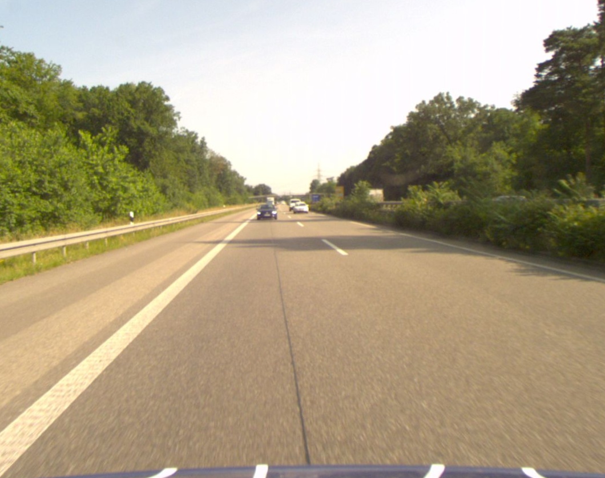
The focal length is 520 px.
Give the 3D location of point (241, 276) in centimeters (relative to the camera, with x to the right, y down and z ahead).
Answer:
(-145, 82, 1163)

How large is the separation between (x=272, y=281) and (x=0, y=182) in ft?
42.4

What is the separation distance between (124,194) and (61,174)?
9.62 meters

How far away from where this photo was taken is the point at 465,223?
1912cm

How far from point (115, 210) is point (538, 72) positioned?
51836 millimetres

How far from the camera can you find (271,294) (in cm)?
939

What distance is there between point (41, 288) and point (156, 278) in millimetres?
2438

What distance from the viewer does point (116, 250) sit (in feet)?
60.4

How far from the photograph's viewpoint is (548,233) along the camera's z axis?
12909 mm

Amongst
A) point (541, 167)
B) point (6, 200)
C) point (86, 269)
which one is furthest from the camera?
point (541, 167)

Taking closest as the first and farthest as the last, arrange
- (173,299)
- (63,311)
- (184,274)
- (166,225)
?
(63,311) < (173,299) < (184,274) < (166,225)

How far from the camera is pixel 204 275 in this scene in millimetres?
11851

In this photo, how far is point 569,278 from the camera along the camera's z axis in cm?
1084

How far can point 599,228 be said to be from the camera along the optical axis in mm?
11480

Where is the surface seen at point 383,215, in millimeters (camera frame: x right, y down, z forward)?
(4861, -1532, 33323)

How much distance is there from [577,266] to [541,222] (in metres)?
2.19

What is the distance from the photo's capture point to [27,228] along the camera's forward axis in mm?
18102

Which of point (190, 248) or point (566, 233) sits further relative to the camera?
point (190, 248)

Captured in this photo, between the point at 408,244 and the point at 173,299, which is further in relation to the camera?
the point at 408,244

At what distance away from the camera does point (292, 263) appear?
13710 mm

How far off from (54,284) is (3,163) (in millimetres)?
9566

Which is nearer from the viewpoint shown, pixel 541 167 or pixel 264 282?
pixel 264 282

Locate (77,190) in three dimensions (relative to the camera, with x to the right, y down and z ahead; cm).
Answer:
(-997, -213, 2195)
